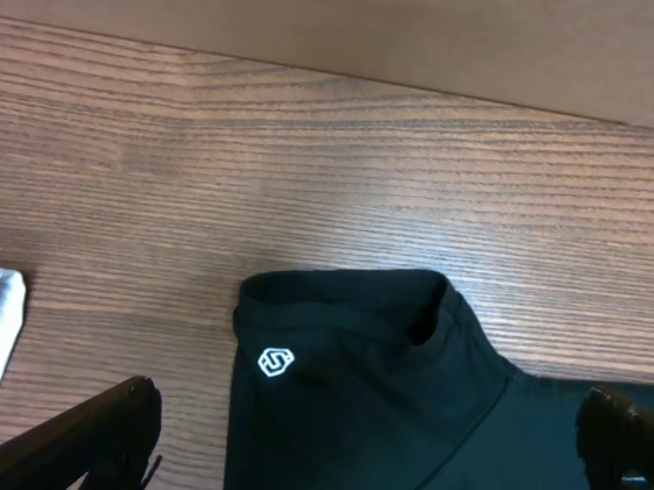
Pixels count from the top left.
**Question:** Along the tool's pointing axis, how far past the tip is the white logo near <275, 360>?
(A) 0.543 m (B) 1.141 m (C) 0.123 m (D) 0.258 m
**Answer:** (C)

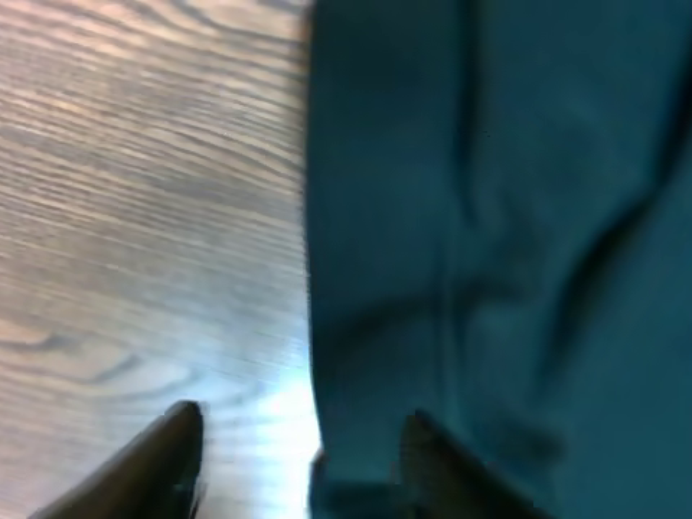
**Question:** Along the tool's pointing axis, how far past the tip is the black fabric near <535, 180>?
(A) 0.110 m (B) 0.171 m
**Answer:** (A)

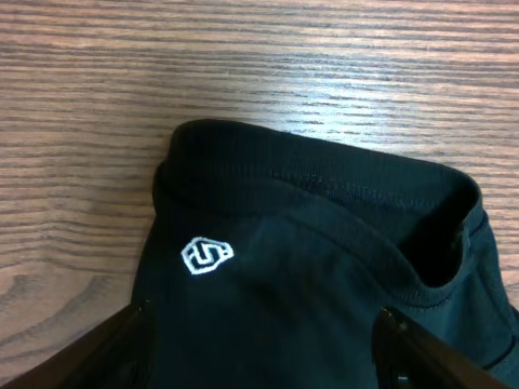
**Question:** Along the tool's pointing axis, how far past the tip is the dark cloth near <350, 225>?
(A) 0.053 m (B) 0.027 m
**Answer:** (A)

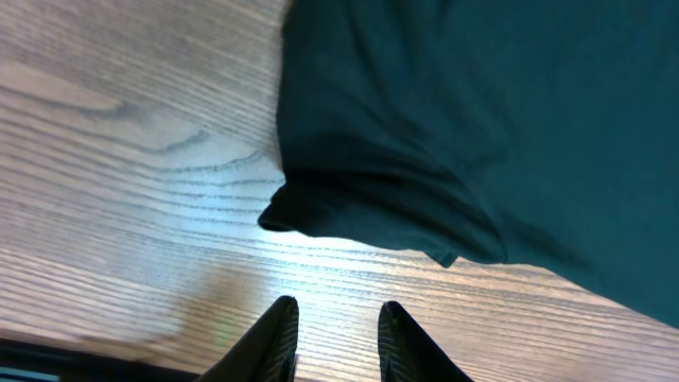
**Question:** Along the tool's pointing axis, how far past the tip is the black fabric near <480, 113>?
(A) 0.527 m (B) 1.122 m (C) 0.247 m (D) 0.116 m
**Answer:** (D)

